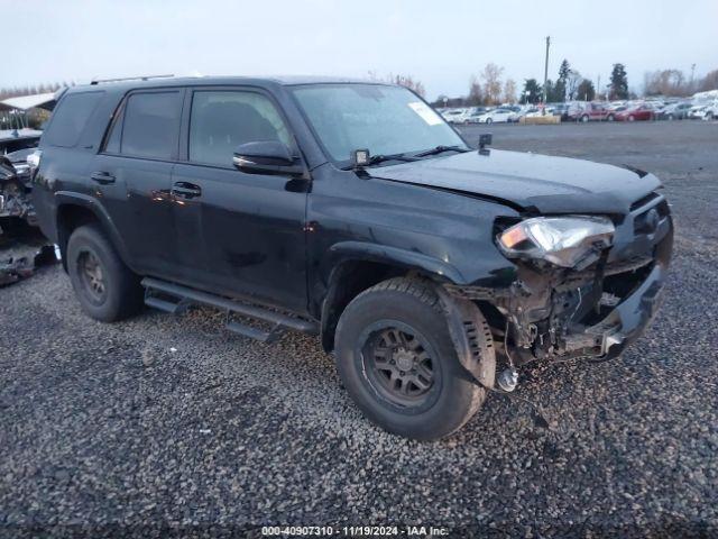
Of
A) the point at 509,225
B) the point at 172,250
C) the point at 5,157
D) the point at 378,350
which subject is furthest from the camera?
the point at 5,157

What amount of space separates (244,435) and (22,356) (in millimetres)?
2233

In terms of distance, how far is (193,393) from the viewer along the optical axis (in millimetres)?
3965

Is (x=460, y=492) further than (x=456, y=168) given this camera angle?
No

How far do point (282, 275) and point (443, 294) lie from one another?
1.10 m

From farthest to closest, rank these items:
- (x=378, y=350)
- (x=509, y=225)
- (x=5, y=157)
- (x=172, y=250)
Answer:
(x=5, y=157) → (x=172, y=250) → (x=378, y=350) → (x=509, y=225)

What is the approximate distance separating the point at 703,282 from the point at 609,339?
335 cm

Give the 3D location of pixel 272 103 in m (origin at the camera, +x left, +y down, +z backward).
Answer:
(0.53, -1.01, -3.80)

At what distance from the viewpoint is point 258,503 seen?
2881 mm

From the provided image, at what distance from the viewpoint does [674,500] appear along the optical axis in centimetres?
276

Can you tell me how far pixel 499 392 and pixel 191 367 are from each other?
2.24 metres

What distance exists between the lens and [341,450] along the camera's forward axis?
3283mm

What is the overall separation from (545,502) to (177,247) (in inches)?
112

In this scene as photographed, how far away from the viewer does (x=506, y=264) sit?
2820mm

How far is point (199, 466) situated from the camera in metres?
3.18

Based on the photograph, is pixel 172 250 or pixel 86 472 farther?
pixel 172 250

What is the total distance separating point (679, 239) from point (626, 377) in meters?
4.19

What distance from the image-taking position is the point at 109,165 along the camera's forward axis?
4.72 m

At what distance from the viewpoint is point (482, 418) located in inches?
138

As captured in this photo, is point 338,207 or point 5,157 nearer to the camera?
point 338,207

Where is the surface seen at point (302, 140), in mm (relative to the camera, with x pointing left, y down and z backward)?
(326, -739, -3592)

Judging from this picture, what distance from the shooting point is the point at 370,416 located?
11.4 feet

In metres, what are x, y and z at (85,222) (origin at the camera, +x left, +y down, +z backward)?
(2.31, -0.39, -5.28)
